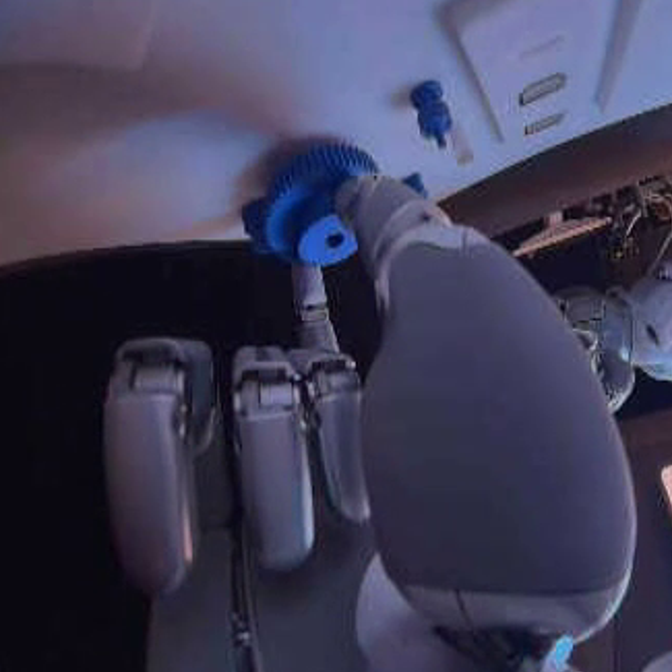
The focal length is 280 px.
[request] Which object lies further away from the lens, the spot at pixel [251, 79] or the spot at pixel [478, 135]?
[reply] spot at pixel [478, 135]
[request] What depth would a depth sensor at the camera report for the spot at pixel [408, 60] (inches)? Just the number.
[reply] 3.0
[request] how much farther is the spot at pixel [499, 170] compared to the spot at pixel [143, 164]
Report lengths in inches. Just the number.
[reply] 4.1
[request] I need to know which of the spot at pixel [402, 102] and the spot at pixel [145, 145] is farther from the camera.
[reply] spot at pixel [402, 102]
[request] Find the distance between the spot at pixel [408, 60] and the spot at pixel [143, 164]. Report lengths in inches. Just the number.
[reply] 3.8
